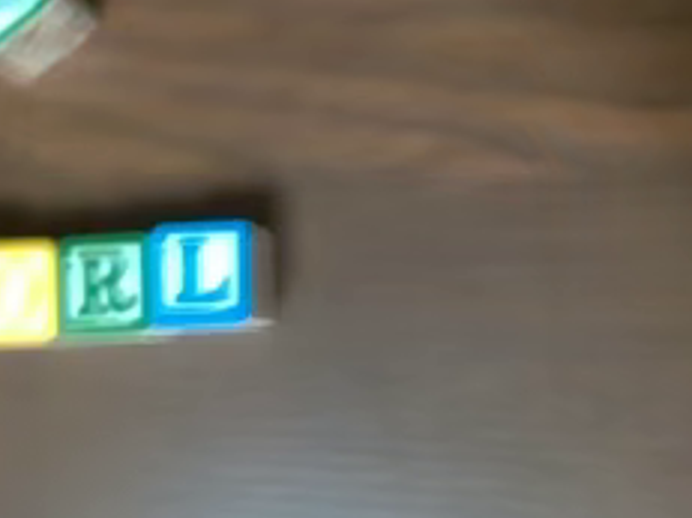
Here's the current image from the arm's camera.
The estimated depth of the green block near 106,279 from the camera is 295 mm.
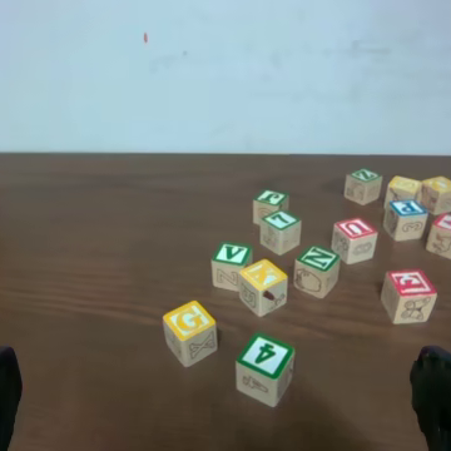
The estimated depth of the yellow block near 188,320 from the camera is 299 mm.
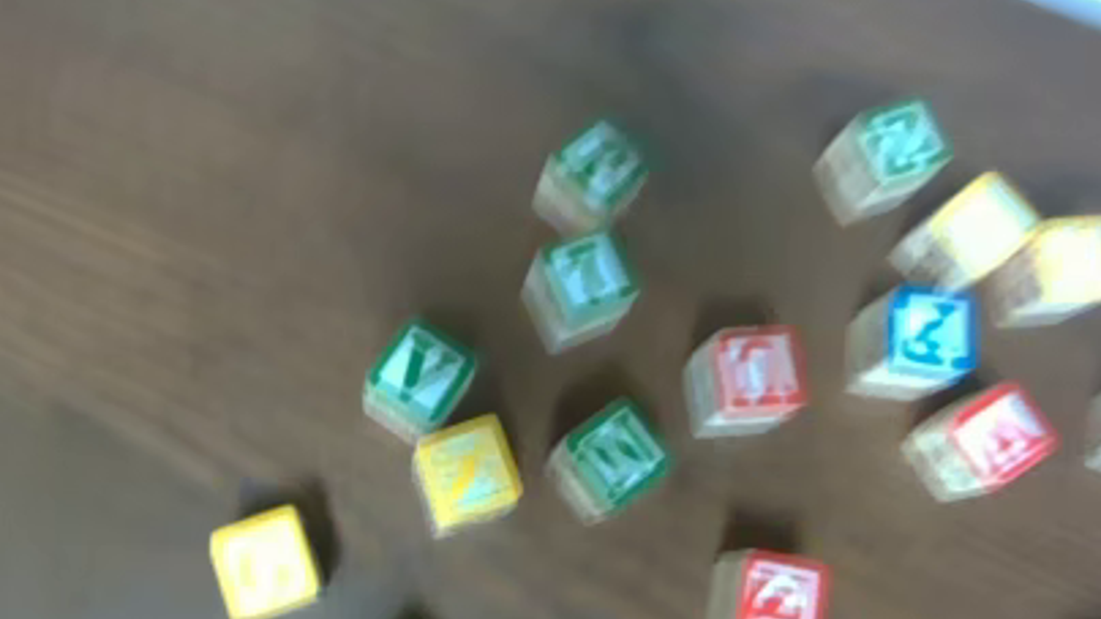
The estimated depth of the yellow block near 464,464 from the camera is 308 mm.
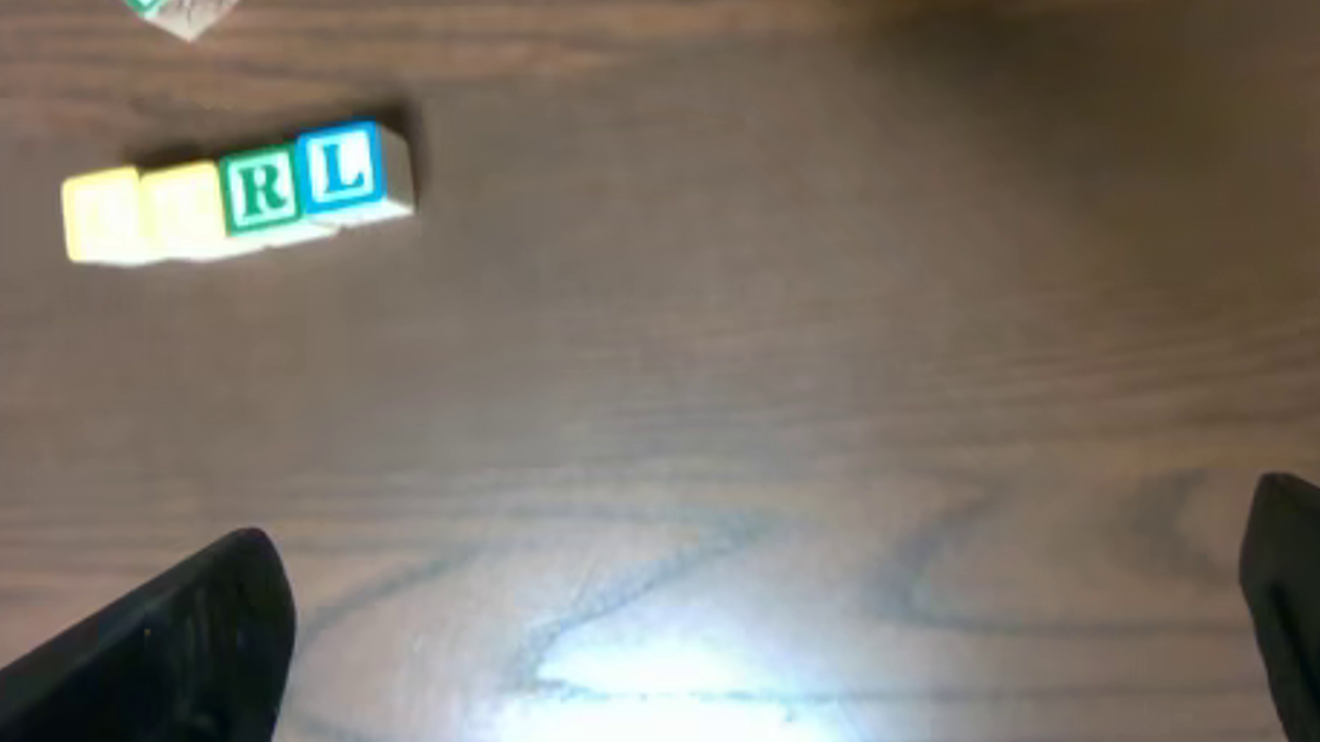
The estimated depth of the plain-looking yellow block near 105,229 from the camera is 341 mm.
